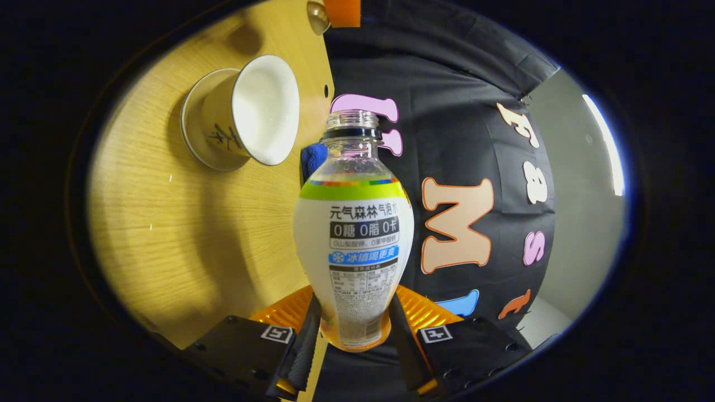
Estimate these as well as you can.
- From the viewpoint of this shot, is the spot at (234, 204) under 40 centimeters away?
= Yes
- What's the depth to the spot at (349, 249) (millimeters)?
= 64
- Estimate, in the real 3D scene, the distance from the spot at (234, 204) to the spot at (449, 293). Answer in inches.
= 29.1
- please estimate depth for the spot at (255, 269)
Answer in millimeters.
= 179
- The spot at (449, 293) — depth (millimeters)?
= 554
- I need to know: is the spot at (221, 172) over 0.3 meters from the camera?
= No
